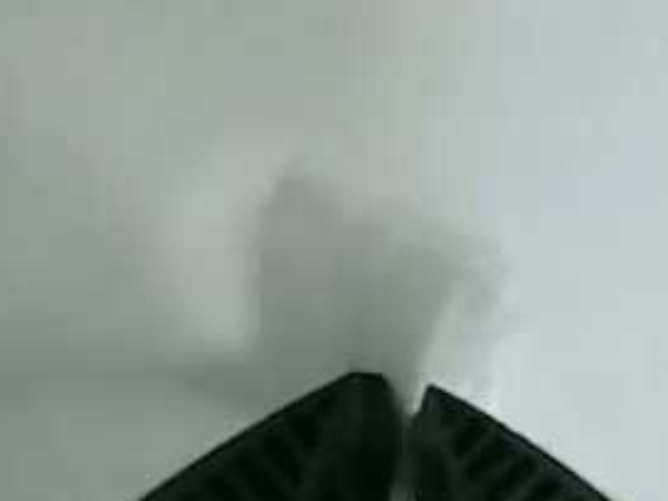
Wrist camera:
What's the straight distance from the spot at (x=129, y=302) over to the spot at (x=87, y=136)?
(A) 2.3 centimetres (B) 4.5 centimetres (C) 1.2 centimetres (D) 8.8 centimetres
A
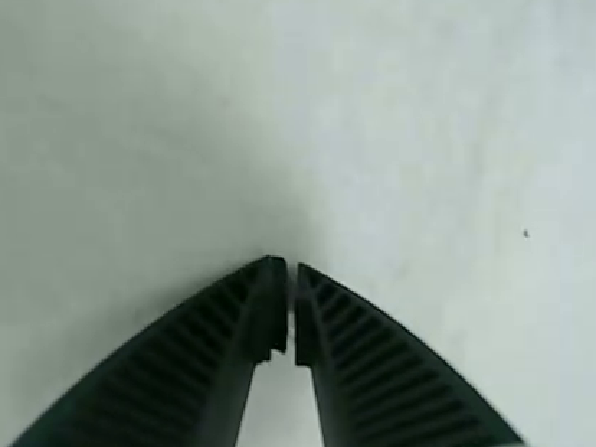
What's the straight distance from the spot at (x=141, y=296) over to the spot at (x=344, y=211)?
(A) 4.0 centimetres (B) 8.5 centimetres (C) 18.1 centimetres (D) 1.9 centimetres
A
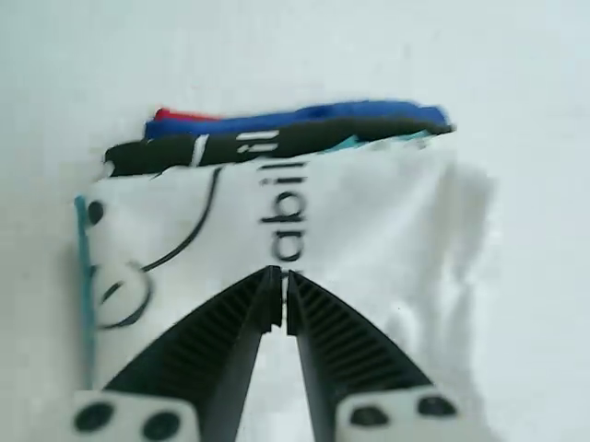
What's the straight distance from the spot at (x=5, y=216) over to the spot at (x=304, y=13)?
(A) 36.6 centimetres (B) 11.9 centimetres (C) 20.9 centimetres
C
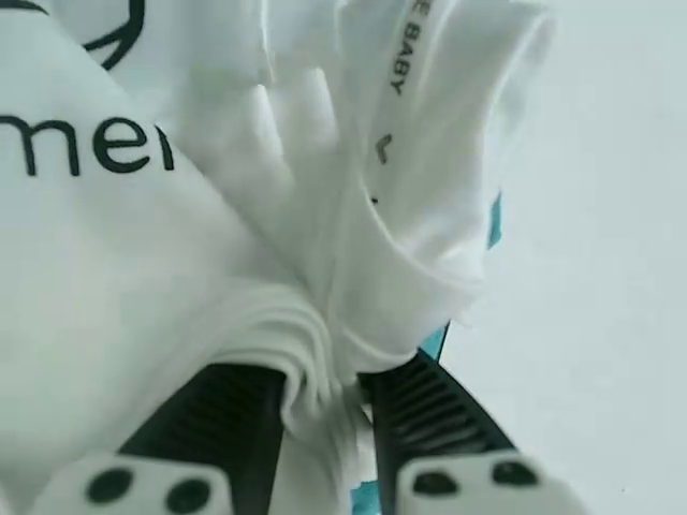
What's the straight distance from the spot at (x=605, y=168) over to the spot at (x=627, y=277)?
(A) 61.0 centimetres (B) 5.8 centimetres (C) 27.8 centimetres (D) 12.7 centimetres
B
